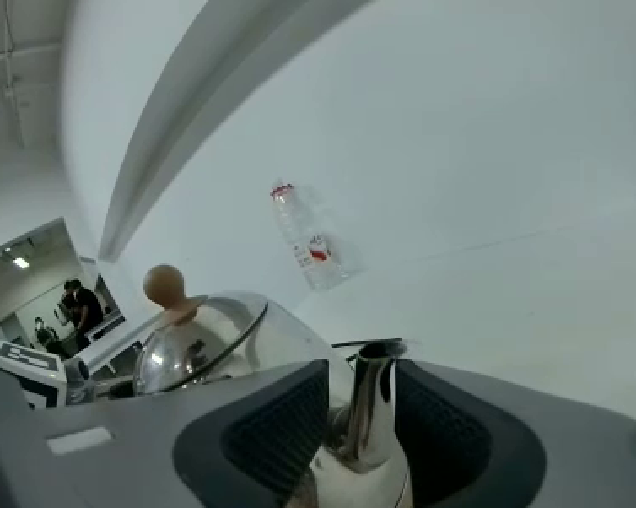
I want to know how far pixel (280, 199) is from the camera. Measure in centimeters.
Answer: 68.7
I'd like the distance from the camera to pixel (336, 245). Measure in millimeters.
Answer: 688
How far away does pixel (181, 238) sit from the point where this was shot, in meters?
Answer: 1.230
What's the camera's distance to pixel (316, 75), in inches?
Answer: 20.0
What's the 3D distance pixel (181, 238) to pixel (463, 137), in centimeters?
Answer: 126.8
